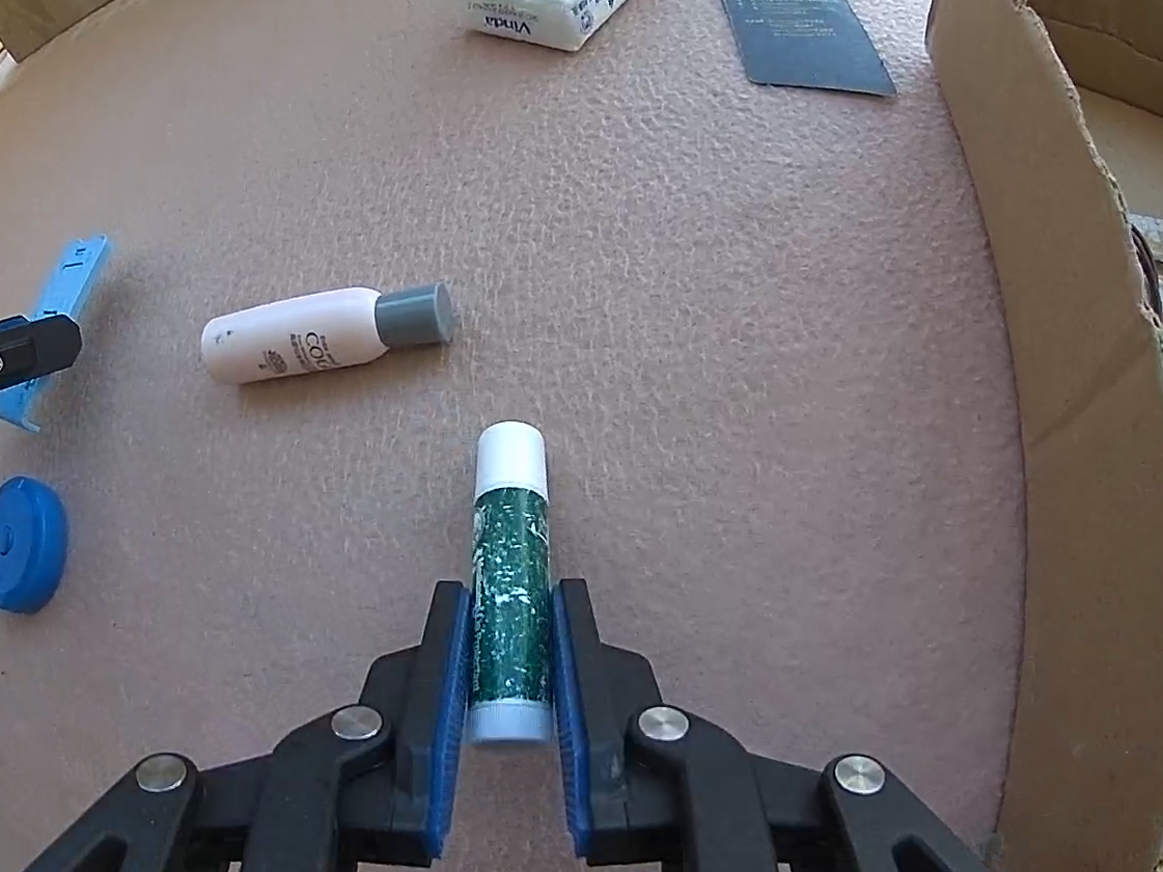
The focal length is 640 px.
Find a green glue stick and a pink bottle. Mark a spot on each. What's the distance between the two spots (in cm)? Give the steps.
Green glue stick: pixel (508, 546), depth ~ 12.1 cm
Pink bottle: pixel (320, 335), depth ~ 16.0 cm
Difference in the image plane ~ 6.8 cm
Depth difference = 16.0 - 12.1 = 3.9 cm
Distance = sqrt(difference in the image plane**2 + depth difference**2) = sqrt(6.8**2 + 3.9**2) = 7.8 cm
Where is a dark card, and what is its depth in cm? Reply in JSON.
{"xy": [797, 17], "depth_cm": 17.8}
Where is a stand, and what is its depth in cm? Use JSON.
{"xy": [65, 297], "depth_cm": 19.2}
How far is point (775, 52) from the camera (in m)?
0.175
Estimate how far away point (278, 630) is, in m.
0.155
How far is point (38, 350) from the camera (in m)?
0.170
